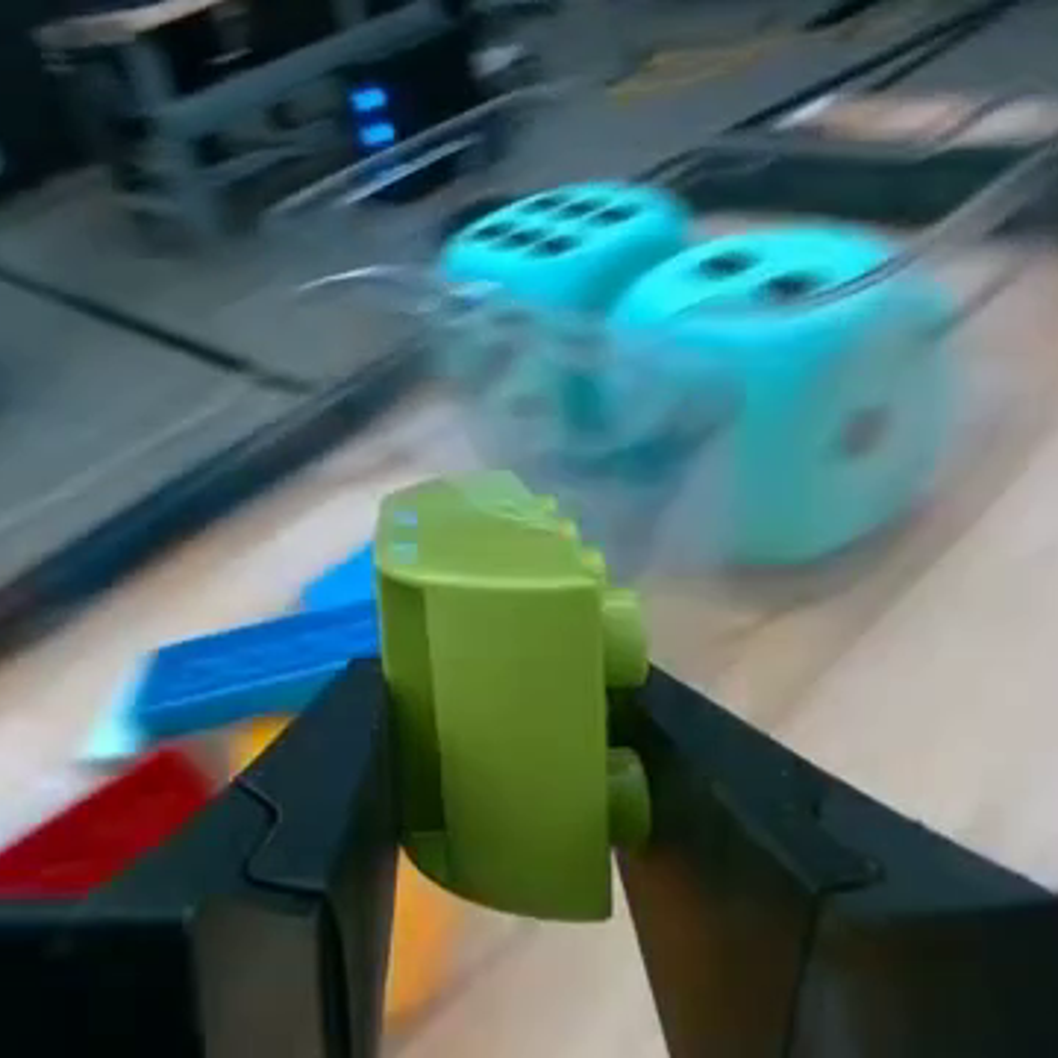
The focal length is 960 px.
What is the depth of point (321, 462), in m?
0.432
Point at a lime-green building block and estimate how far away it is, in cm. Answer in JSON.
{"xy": [498, 700], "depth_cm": 9.0}
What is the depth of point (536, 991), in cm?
21.6
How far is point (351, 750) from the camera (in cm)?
7.9
